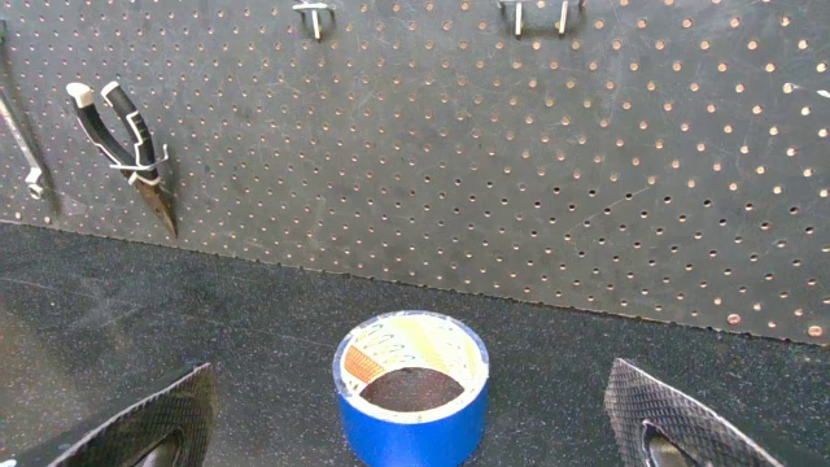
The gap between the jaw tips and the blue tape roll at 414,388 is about 21.5cm.
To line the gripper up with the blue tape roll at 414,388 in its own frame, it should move 0.2cm to the left and 16.2cm down.
